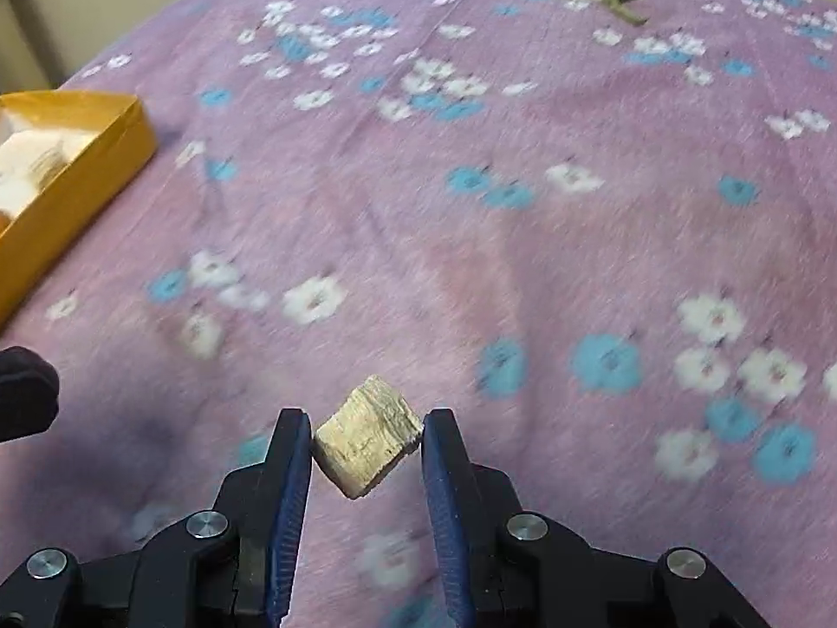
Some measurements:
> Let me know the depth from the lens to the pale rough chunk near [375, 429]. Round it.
about 4in
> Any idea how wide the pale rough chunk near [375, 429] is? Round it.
about 1in
